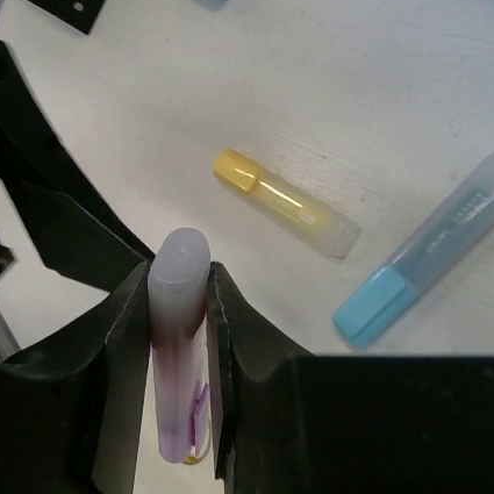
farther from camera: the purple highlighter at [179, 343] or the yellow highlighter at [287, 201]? the yellow highlighter
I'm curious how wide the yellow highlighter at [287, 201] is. 2 cm
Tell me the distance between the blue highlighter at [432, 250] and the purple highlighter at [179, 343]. 15 cm
